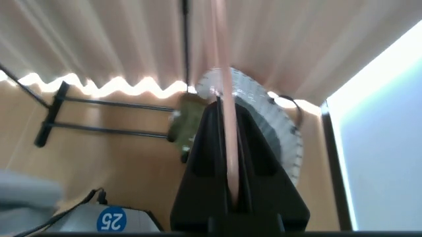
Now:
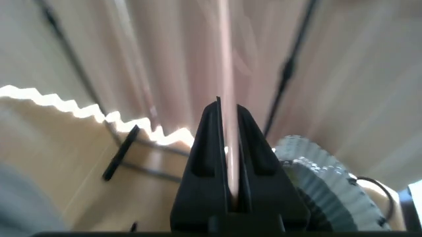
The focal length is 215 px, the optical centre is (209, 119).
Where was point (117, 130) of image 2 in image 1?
[42, 91]
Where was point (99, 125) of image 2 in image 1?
[16, 90]
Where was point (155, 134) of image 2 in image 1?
[88, 88]
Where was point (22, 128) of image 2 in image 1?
out of view
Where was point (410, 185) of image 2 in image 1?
[328, 99]
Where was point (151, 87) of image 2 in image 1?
[61, 34]
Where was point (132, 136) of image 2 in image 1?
[61, 94]
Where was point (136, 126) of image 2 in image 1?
[63, 83]
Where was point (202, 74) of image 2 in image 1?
[113, 10]
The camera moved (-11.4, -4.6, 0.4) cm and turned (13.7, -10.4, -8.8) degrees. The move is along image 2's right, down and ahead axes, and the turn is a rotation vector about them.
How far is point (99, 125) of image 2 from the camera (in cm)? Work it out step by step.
Match in image 1: (16, 90)
Lens distortion: small
Without the rotation = (16, 90) rotated by (-13.7, 10.4, 8.8) degrees = (81, 120)
Shift in x = 81 − 99 = -18 px
Pixels from centre = 81 − 209 = -128 px
Depth = (focal length × move right − pixels from centre × move ahead) / shift = (215 × (-11.4) − (-128) × 0.4) / (-18) = (-2451 − (-51.2)) / (-18) = -2399.8 / (-18) = 133.3 cm
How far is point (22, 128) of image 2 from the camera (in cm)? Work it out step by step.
Match in image 1: out of view, so can't triangulate
Depth ≈ 133.7 cm
